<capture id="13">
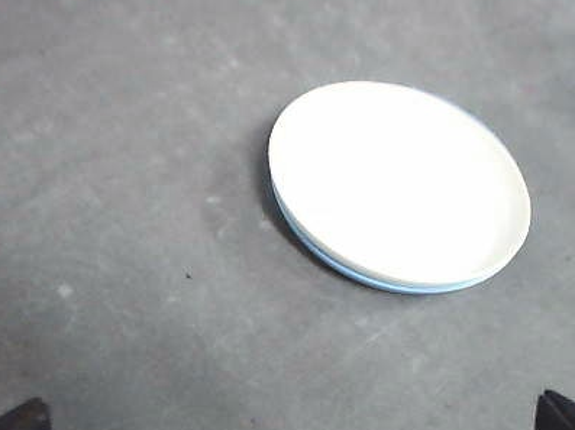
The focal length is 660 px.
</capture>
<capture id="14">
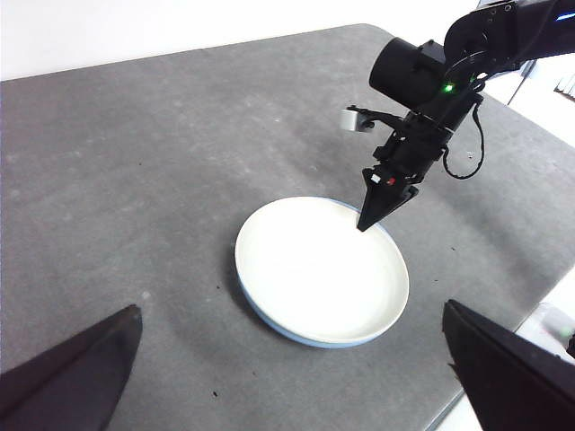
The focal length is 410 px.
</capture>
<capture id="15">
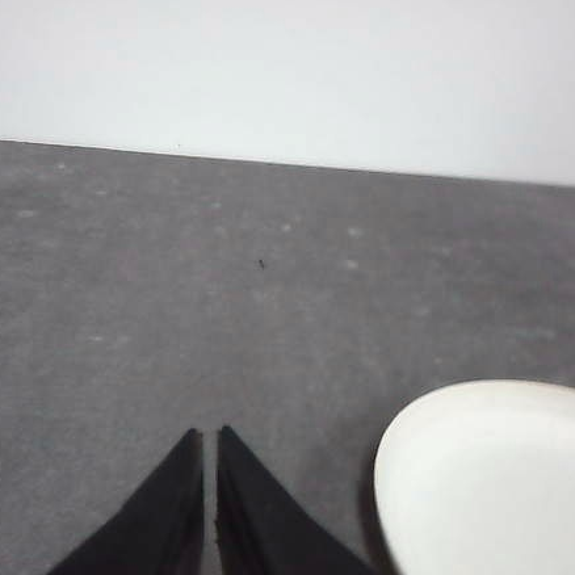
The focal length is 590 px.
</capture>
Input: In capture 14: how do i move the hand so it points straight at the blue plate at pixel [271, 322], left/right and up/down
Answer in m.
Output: About 0.025 m left and 0.185 m down.
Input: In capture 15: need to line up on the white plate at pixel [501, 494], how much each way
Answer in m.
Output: I'd say 0.142 m right and 0.121 m down.
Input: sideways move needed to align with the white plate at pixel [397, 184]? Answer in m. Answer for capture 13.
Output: About 0.079 m right.
